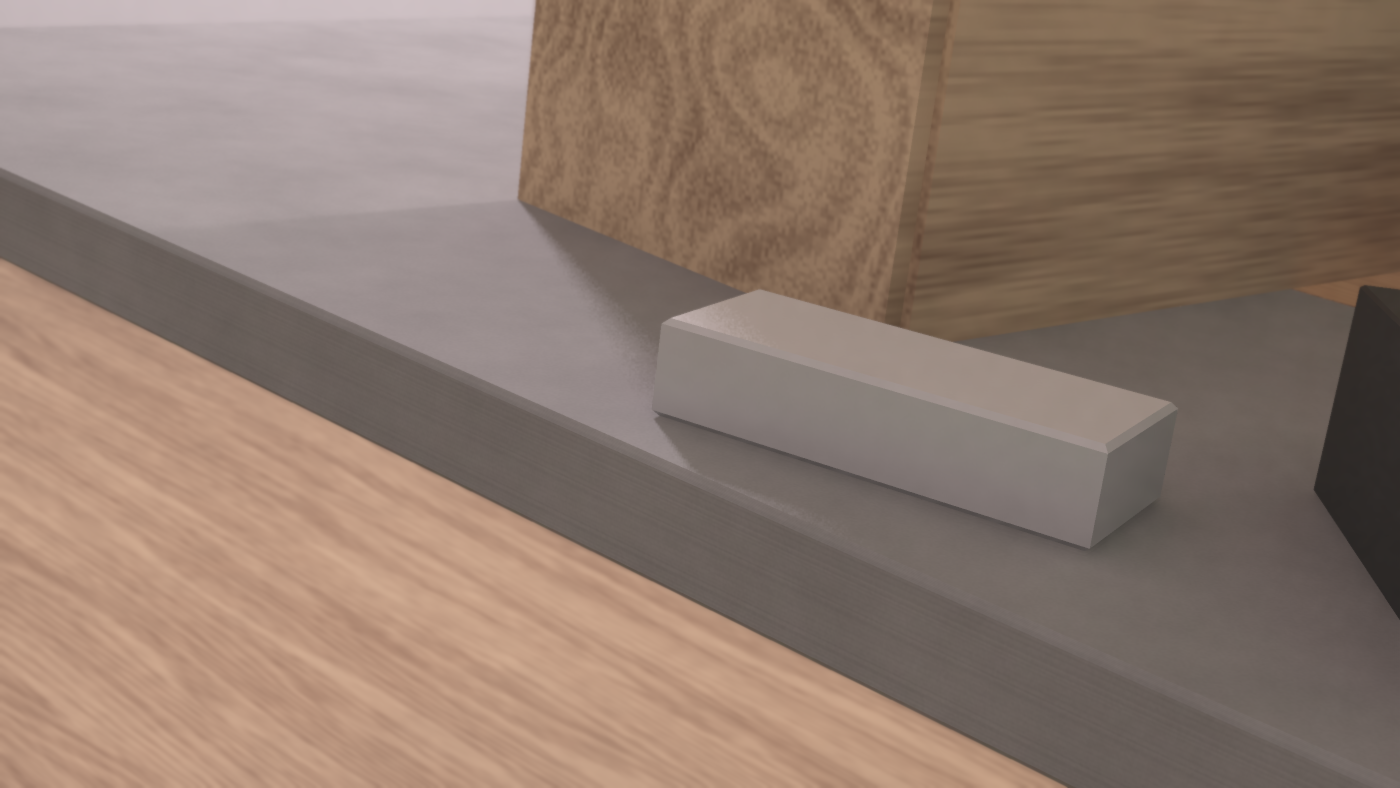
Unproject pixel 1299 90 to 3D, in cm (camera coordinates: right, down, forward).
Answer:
(19.4, -9.8, 63.9)

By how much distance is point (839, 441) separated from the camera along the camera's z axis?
0.445 meters

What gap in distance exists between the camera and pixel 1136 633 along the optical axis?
1.254ft

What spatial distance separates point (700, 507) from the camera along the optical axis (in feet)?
1.428

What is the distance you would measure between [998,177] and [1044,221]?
2.8 centimetres

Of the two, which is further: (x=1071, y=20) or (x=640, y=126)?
(x=640, y=126)

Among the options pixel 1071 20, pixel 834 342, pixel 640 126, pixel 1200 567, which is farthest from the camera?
pixel 640 126

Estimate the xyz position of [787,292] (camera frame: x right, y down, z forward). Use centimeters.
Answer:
(2.5, -2.9, 57.3)

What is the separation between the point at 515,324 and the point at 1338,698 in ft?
0.807

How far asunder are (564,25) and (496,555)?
5.902 ft

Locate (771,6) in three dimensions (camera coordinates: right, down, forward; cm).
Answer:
(2.0, -11.0, 56.3)

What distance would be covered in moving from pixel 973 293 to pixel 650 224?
11.0 centimetres

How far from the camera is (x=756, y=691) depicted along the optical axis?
2131 mm

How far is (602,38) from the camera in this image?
62.2 centimetres

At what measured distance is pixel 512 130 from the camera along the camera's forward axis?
30.61 inches

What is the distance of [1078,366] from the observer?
55.4 cm

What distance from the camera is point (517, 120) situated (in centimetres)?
79.8

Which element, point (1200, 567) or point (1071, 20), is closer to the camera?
point (1200, 567)

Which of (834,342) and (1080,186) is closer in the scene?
(834,342)

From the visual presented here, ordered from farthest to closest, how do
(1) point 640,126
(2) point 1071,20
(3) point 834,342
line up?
(1) point 640,126
(2) point 1071,20
(3) point 834,342

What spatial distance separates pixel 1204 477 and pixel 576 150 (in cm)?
25.0

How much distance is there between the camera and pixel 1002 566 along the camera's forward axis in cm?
40.7

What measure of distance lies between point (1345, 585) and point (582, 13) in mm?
316
